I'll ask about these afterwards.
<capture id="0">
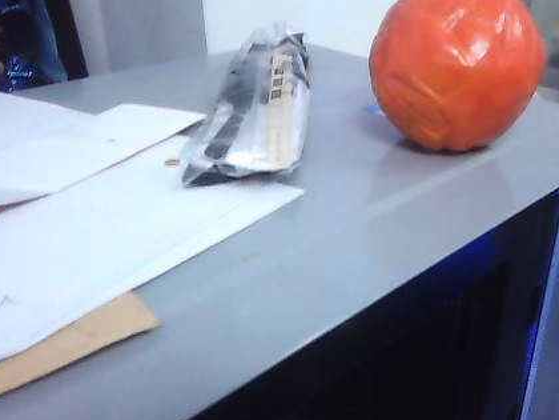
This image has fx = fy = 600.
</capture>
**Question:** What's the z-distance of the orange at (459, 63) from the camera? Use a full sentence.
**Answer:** From where the picture was taken, the orange at (459, 63) is about 23.5cm away.

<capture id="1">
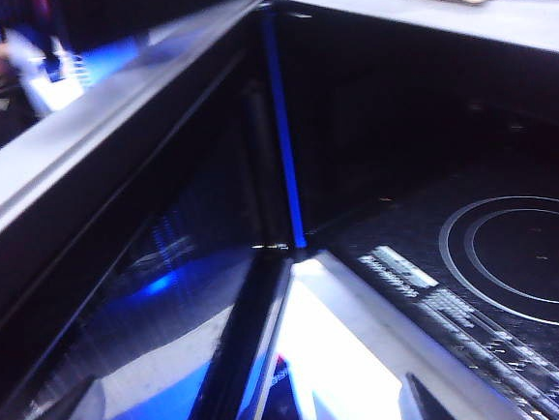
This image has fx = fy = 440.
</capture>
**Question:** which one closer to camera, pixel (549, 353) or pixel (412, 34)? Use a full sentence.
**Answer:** In the comparison between pixel (549, 353) and pixel (412, 34), the closer to the camera is pixel (412, 34).

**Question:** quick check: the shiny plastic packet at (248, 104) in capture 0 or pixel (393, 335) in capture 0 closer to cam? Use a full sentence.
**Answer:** In the comparison between the shiny plastic packet at (248, 104) in capture 0 and pixel (393, 335) in capture 0, the closer to the camera is pixel (393, 335) in capture 0.

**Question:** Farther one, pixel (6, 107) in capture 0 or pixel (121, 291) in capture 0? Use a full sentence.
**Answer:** Between pixel (6, 107) in capture 0 and pixel (121, 291) in capture 0, the more distant from the lens is pixel (6, 107) in capture 0.

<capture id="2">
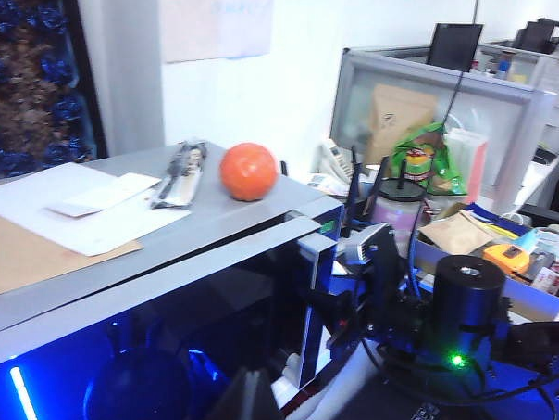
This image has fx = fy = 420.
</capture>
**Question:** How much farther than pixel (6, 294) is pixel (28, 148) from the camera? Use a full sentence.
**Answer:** The range offset of pixel (28, 148) beyond pixel (6, 294) is 33.0cm.

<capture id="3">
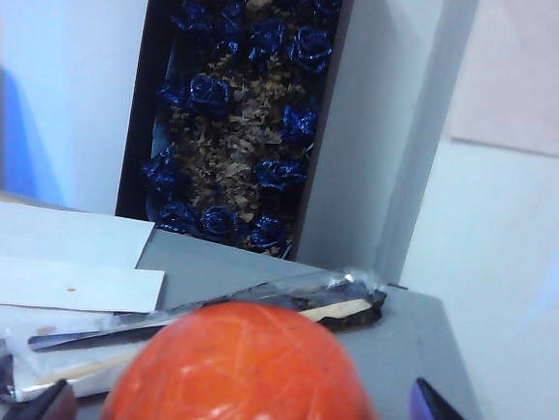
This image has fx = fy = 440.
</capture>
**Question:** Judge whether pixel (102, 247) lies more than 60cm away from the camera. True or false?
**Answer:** False

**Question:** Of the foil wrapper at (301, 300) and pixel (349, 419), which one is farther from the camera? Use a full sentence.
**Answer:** Of pixel (349, 419) and the foil wrapper at (301, 300), the one sitting further away is the foil wrapper at (301, 300).

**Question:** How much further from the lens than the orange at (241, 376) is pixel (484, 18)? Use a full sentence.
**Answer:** Compared with the orange at (241, 376), pixel (484, 18) is farther from the lens by 27.8cm.

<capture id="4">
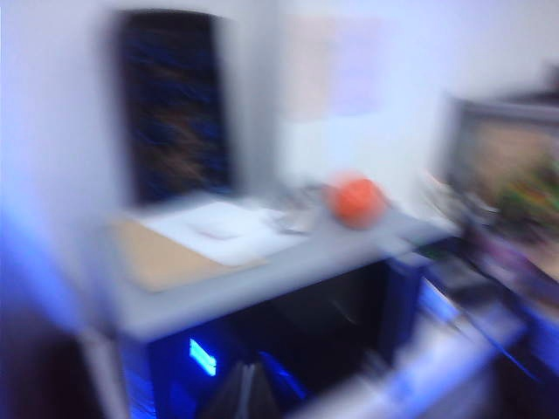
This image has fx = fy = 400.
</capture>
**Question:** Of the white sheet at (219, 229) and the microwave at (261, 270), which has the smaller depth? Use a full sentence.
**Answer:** Looking at the white sheet at (219, 229) and the microwave at (261, 270), what sits nearer the lens is the microwave.

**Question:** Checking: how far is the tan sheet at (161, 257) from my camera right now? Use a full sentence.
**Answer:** The estimated depth of the tan sheet at (161, 257) from the camera is 49.8cm.

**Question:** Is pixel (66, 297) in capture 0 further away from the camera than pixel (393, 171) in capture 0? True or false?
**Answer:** False

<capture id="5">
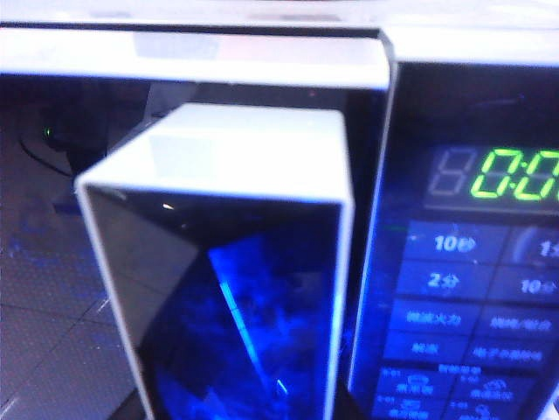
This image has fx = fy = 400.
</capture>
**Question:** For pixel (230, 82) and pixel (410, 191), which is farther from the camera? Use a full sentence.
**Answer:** From the camera's viewpoint, the farther of pixel (230, 82) and pixel (410, 191) is pixel (410, 191).

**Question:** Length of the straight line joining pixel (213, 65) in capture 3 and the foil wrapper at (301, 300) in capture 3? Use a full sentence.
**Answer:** The actual distance between pixel (213, 65) in capture 3 and the foil wrapper at (301, 300) in capture 3 is close to 35.6cm.

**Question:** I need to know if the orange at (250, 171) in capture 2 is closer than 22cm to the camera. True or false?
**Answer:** False

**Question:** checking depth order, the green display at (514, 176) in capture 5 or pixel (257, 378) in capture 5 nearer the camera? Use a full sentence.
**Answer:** Of pixel (257, 378) in capture 5 and the green display at (514, 176) in capture 5, the one nearer the lens is pixel (257, 378) in capture 5.

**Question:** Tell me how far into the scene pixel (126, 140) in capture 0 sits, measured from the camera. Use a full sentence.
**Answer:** Seen from the camera, pixel (126, 140) in capture 0 lies at a depth of 28.3cm.

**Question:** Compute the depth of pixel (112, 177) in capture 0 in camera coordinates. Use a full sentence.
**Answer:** Along the camera's viewing axis, pixel (112, 177) in capture 0 is 24.9cm out.

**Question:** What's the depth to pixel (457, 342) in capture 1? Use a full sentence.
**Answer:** The camera sees pixel (457, 342) in capture 1 at a depth of 31.8cm.

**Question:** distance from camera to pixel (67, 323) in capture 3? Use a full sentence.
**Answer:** Pixel (67, 323) in capture 3 lies at roughly 21.5cm from the camera.

